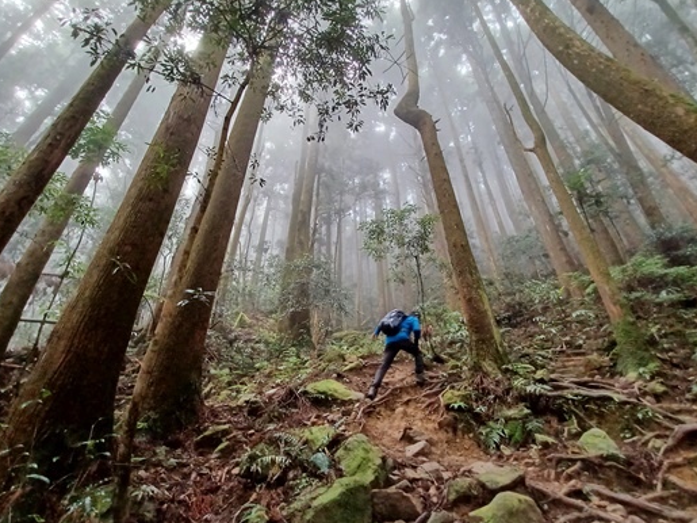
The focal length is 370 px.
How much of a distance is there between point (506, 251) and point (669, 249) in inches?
357

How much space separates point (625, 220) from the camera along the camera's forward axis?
14072mm

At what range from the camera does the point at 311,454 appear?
4037 millimetres

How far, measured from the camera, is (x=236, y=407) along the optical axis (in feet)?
19.1

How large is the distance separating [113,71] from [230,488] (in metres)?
5.83

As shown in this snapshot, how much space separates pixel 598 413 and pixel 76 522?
5.89 m

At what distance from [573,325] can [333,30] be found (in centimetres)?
799

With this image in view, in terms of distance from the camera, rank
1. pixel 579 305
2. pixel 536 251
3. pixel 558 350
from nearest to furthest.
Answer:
pixel 558 350
pixel 579 305
pixel 536 251

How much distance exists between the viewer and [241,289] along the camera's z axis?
16523mm

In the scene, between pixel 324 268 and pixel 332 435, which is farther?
pixel 324 268

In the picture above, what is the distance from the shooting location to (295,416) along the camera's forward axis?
5538 millimetres

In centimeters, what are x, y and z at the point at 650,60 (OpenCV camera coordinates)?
(587, -390, 721)

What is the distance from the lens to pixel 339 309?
1296 cm

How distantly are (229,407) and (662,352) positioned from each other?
7167 mm

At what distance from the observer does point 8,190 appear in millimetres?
4696

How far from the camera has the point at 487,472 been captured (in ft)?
11.8

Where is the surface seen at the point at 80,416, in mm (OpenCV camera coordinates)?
(-2611, 1515, 3688)

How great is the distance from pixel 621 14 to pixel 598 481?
95.2 feet

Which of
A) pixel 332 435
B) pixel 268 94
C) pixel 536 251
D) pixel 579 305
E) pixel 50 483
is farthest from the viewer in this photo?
pixel 536 251

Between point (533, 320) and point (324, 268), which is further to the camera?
point (324, 268)

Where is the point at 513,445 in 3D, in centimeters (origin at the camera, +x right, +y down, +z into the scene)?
(209, 232, 466)

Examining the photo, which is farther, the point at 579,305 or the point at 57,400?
the point at 579,305

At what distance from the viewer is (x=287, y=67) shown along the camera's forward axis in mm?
5164
